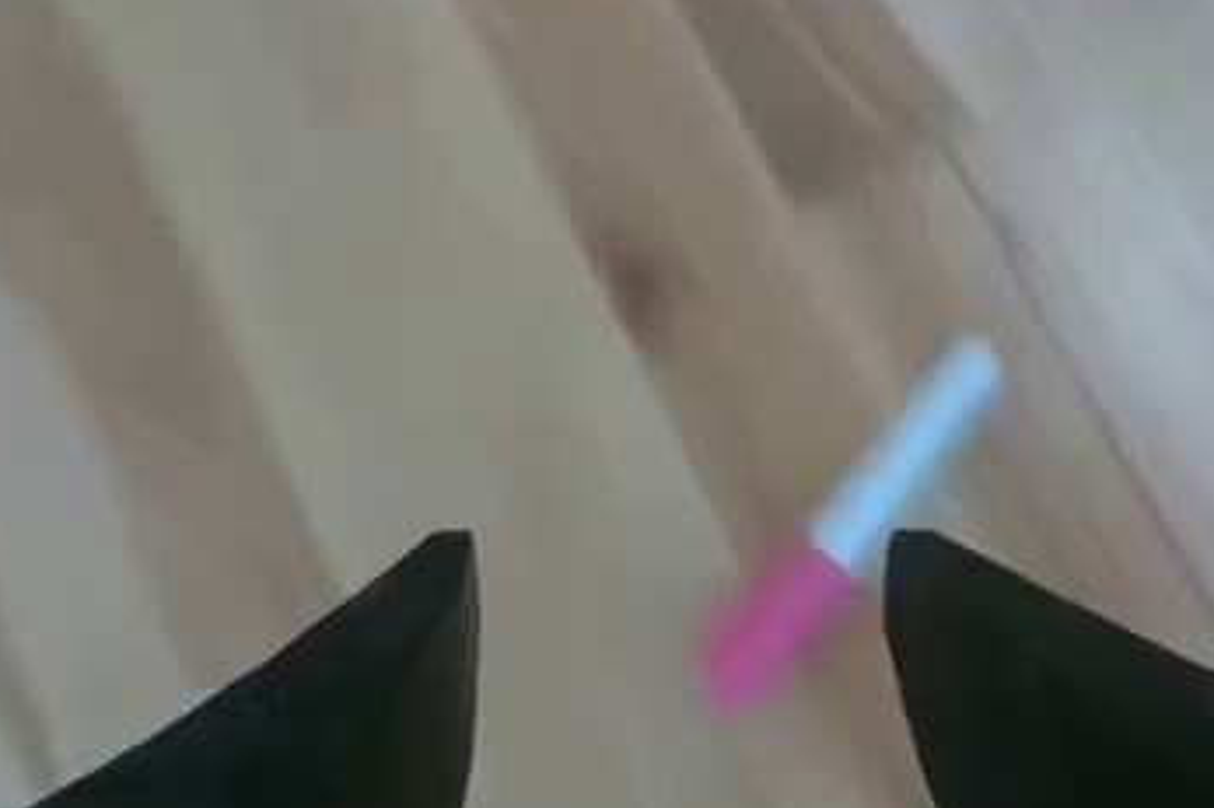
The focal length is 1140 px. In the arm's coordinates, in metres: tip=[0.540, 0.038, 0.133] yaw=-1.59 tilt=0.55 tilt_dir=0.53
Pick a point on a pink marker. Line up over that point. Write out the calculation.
Pink marker: at (799, 599)
Going straight down, the gripper lands at: (821, 527)
Gap right in the picture ≈ -0.005 m
Gap up in the picture ≈ -0.015 m
Picture right, in the arm's axes = (cos(yaw), sin(yaw)) = (cos(-1.59), sin(-1.59)) = (-0.019, -1.000)
Picture up, in the arm's axes = (-sin(yaw), cos(yaw)) = (1.000, -0.019)
Move = gap right × picture right + gap up × picture up = -0.005 × (-0.019, -1.000) + (-0.015) × (1.000, -0.019) = (-0.015, 0.005) m
New position = tip + move = (0.540, 0.038) + (-0.015, 0.005) = (0.525, 0.043) m
Length of the move = √((-0.015)² + 0.005²) = 0.016 m
Lined up to begin with (within 0.02 m)? 0.016 < 0.02, so yes
